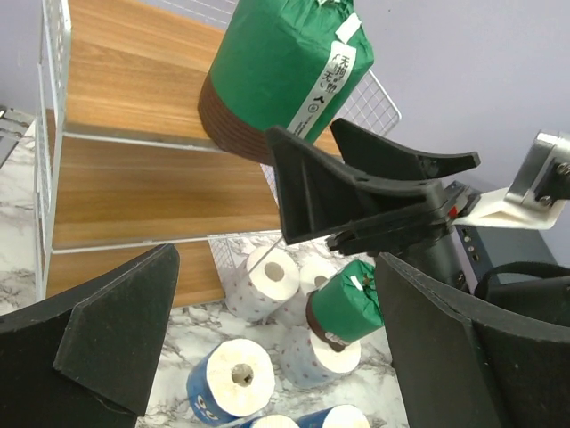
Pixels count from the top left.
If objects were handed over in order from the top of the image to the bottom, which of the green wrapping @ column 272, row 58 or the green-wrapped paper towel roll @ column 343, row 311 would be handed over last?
The green-wrapped paper towel roll.
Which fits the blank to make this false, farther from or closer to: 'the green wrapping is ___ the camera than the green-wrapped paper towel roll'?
Farther from.
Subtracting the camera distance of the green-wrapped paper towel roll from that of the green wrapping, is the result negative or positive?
Negative.
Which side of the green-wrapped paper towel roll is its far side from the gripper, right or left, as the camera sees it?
Right.
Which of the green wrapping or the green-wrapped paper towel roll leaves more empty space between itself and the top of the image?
The green-wrapped paper towel roll.
